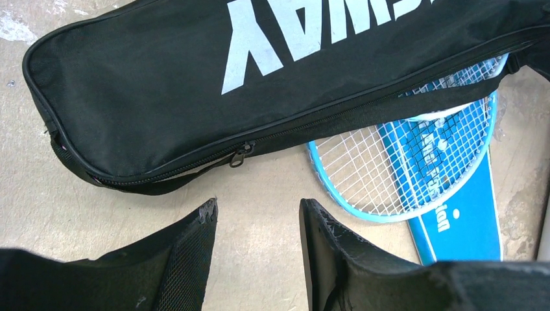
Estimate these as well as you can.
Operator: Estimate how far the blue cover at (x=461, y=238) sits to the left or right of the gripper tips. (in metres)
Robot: 0.204 m to the right.
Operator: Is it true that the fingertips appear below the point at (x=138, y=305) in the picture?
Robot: No.
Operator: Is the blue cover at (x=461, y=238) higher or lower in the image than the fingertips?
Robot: Lower.
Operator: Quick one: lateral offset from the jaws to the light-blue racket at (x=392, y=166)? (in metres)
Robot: 0.117 m to the right.
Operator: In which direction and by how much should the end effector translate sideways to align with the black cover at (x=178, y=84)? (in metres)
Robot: 0.053 m to the left.
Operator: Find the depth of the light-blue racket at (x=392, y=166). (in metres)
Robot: 0.267 m.
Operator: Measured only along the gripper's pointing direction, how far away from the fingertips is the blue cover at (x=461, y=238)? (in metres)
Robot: 0.055 m.
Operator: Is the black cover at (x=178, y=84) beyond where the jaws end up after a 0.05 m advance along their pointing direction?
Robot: Yes.
